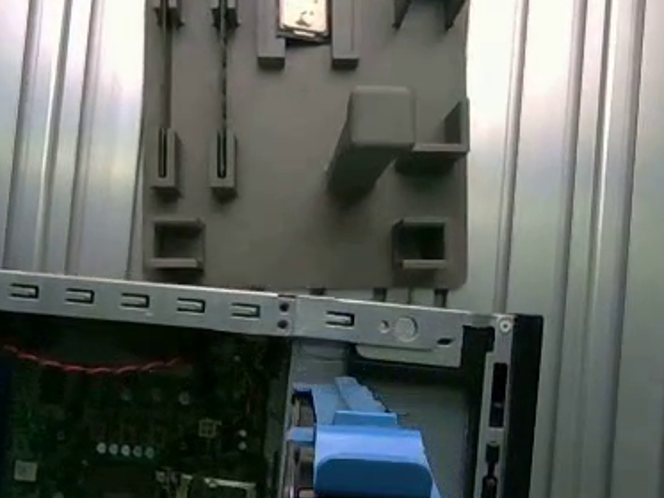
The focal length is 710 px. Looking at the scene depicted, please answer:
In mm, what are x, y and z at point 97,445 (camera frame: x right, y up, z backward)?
(-144, -120, -416)

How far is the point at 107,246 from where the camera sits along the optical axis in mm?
451

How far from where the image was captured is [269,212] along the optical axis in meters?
0.450

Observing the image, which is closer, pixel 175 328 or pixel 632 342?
pixel 175 328

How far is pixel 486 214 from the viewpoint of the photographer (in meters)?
0.472

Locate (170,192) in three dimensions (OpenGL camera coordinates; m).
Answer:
(-0.100, 0.034, -0.436)

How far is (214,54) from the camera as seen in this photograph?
45.8 cm

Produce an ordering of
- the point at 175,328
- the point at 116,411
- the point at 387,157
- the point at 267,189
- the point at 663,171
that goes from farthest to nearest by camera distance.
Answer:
the point at 663,171, the point at 267,189, the point at 116,411, the point at 387,157, the point at 175,328

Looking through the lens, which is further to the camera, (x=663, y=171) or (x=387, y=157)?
(x=663, y=171)

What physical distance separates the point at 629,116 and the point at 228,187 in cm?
27.3

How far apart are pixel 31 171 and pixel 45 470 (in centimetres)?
19.0

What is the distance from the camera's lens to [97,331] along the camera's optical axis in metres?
0.287

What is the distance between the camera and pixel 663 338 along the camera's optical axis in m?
0.472

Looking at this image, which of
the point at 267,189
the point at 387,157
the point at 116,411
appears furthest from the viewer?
the point at 267,189

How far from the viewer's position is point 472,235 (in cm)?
47.0

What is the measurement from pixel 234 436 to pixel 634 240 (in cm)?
29.3

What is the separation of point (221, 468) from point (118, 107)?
0.241 m

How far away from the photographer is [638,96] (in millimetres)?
490

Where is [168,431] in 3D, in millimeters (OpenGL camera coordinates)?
(-100, -112, -420)

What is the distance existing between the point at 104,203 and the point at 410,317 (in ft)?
0.830

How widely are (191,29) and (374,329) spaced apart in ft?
0.884

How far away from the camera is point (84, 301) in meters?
0.274

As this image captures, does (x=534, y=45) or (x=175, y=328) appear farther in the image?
(x=534, y=45)
